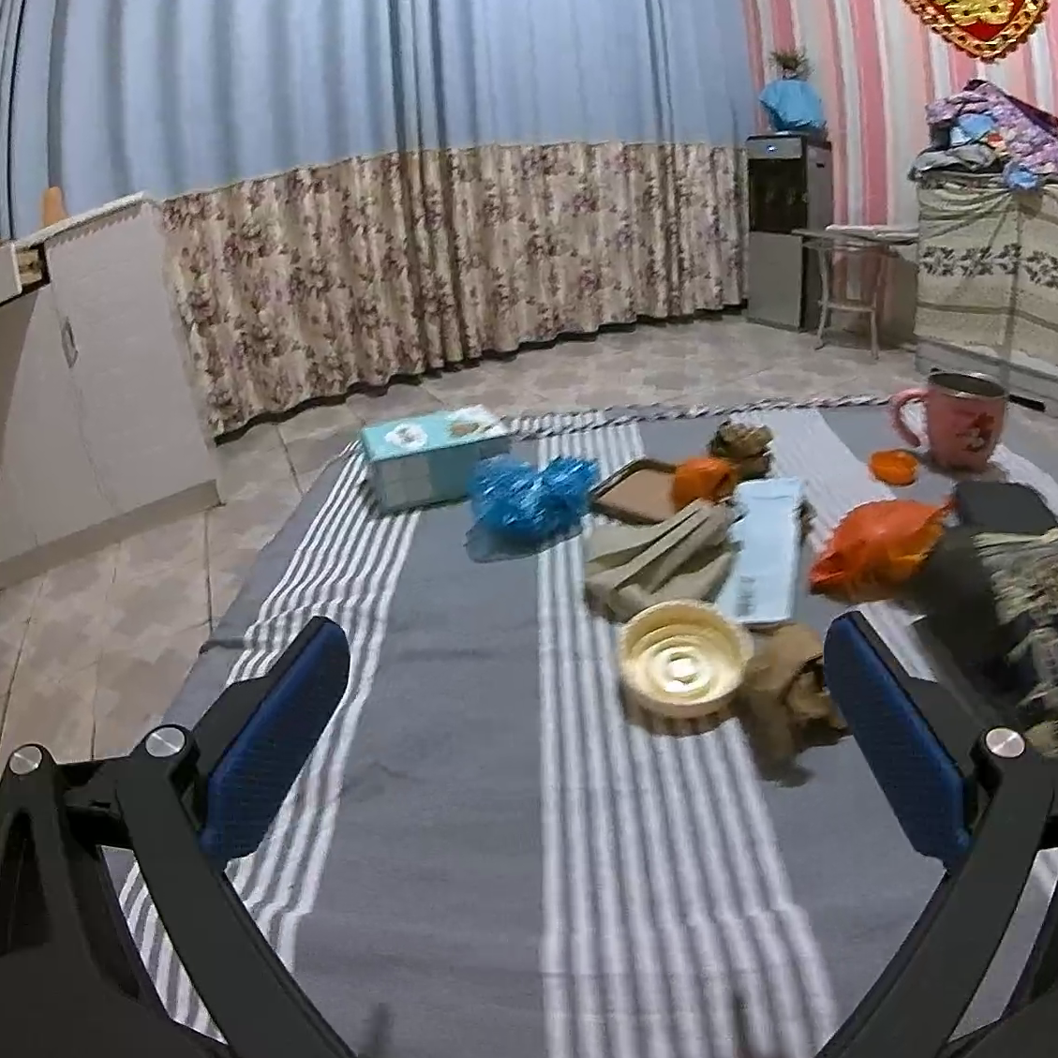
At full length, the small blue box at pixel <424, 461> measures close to 4.2 inches.
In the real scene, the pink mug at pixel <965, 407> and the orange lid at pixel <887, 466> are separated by 3.3 inches, point to point.
